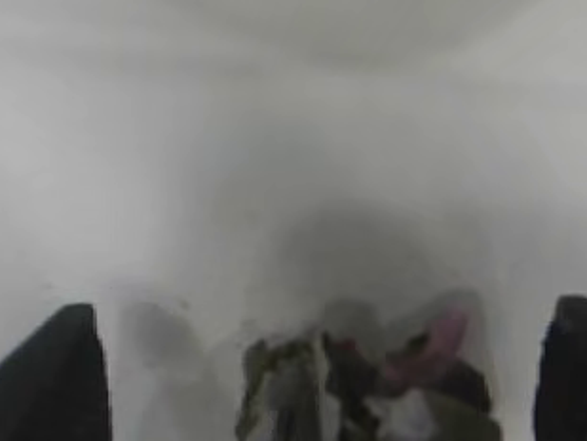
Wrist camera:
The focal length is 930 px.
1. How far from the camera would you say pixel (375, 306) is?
Around 5.4 in.
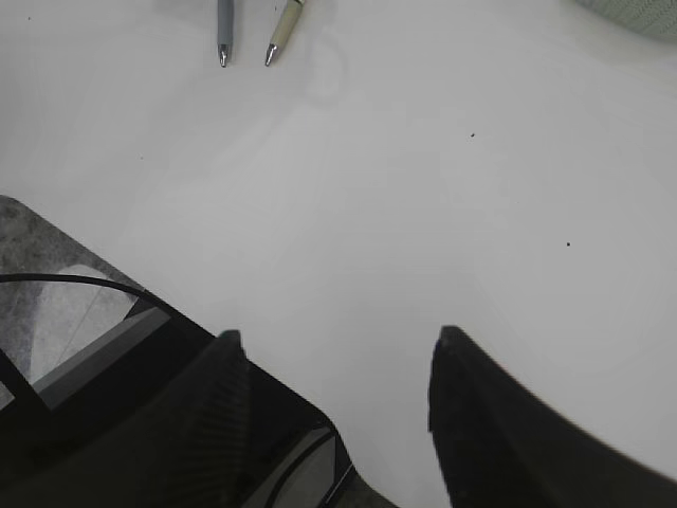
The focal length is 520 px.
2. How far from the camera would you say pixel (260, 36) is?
Around 16.6 in.
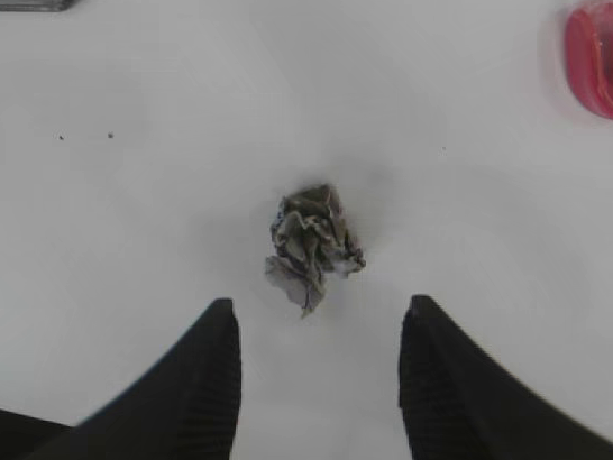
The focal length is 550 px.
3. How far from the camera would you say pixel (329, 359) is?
Around 8.5 in.
